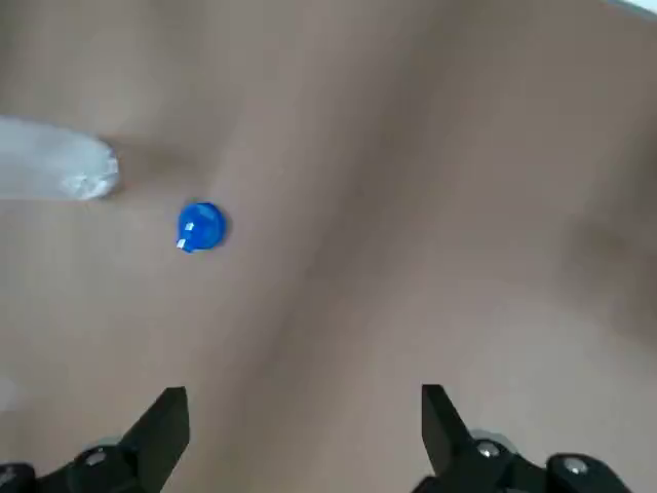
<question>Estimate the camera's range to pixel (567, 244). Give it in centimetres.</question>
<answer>~46.4 centimetres</answer>
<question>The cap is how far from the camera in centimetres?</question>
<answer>~51.0 centimetres</answer>
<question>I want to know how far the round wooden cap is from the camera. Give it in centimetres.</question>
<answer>No round wooden cap in view, so I can't say.</answer>
